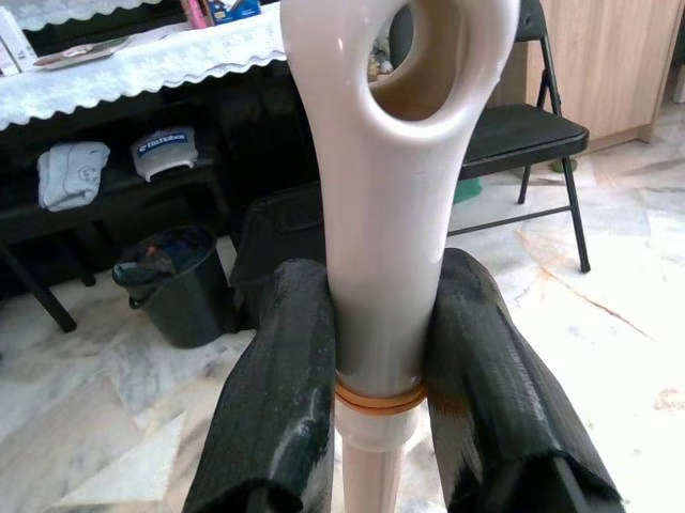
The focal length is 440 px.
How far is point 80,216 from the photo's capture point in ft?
3.612

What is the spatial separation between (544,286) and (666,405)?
36.4cm

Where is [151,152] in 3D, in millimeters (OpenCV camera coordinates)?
(-505, -265, 1130)

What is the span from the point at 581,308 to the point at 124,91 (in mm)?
1228

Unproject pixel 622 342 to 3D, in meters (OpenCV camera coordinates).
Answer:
(0.609, 0.195, 0.955)

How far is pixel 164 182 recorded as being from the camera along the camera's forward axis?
109.6 centimetres

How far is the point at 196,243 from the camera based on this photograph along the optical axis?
1.157 metres

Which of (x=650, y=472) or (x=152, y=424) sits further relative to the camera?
(x=152, y=424)

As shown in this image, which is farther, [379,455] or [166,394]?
[166,394]

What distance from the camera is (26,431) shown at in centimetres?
105.4

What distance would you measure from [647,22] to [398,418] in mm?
1753

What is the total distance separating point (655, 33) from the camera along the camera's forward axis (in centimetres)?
139.5

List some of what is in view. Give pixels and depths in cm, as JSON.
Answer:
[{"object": "handle", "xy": [392, 213], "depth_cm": 6.6}]

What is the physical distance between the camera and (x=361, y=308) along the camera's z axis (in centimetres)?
7.7

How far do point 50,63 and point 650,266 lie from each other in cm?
154.7

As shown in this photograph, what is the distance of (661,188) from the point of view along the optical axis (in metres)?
1.361

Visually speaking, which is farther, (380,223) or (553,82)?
(553,82)

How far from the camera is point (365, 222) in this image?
0.067 meters
